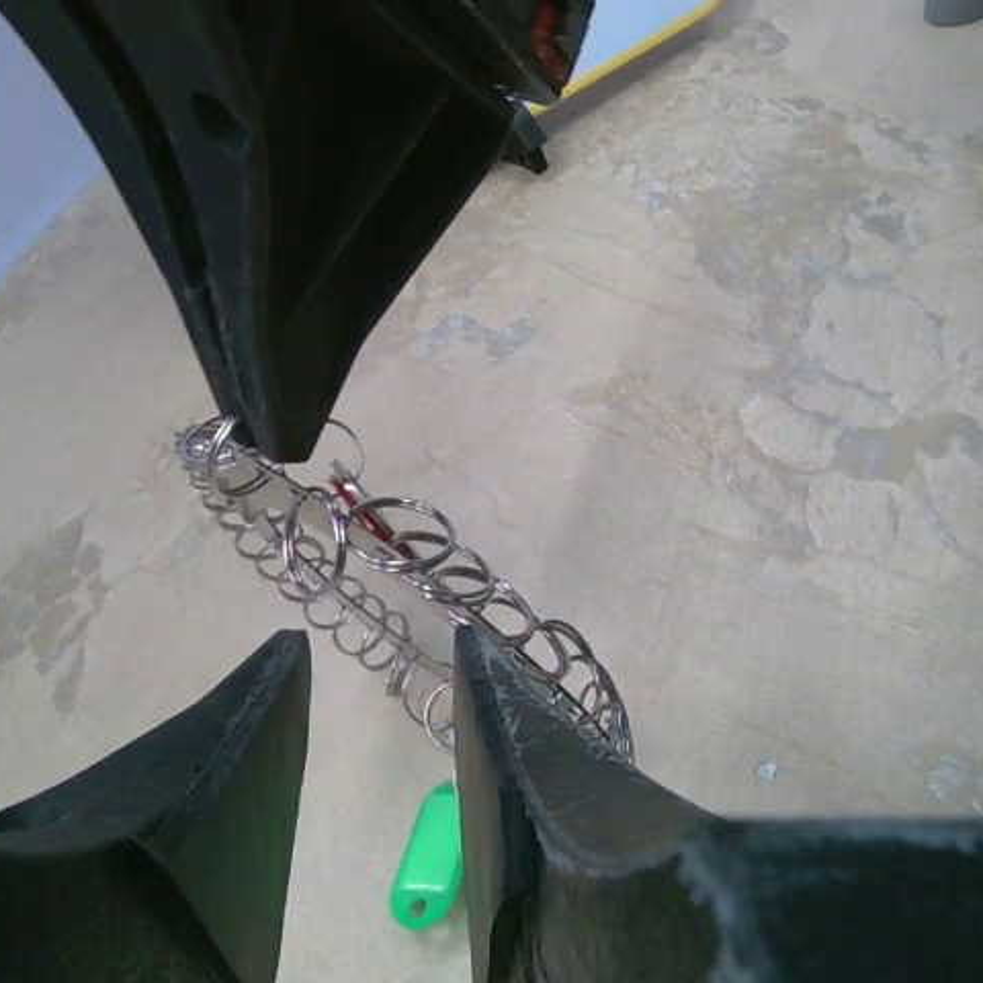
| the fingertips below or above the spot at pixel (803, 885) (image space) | above |
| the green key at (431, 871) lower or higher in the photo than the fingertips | lower |
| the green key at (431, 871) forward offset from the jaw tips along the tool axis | 0.011 metres |
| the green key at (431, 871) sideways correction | 0.008 metres right |
